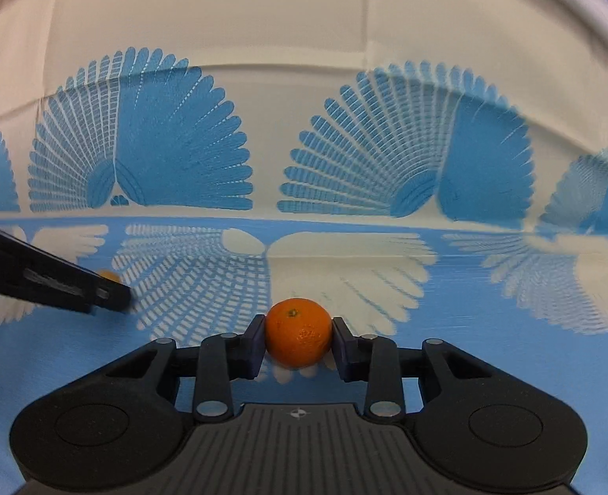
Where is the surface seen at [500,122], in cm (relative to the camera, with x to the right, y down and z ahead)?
(19.3, -12.4, 22.2)

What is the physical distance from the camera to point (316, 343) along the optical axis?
11.8 centimetres

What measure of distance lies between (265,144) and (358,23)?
13.5 cm

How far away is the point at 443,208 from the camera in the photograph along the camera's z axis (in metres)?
0.27

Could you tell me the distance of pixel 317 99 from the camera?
0.728ft

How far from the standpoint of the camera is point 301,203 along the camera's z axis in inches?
10.30

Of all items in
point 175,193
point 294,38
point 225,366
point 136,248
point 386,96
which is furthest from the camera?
point 175,193

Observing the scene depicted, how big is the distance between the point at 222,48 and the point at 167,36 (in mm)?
55

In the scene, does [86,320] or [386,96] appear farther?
[386,96]

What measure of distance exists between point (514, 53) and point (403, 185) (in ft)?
0.64

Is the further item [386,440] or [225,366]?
[225,366]

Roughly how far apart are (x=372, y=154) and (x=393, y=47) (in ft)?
0.33

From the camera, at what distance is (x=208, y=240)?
18.9 centimetres

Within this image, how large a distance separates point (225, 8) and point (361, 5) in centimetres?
11.4

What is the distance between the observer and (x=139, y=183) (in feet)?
0.81

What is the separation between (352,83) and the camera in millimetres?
215

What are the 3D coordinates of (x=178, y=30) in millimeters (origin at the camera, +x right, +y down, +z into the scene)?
(-107, -188, 185)

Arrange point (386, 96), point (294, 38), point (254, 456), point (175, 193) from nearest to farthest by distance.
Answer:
point (254, 456) < point (294, 38) < point (386, 96) < point (175, 193)

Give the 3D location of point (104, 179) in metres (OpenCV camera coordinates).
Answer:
(-0.201, -0.070, 0.241)

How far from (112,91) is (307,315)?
0.27 m

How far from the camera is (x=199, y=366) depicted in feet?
0.24

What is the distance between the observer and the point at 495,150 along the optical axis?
9.30 inches

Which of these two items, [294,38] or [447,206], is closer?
[294,38]
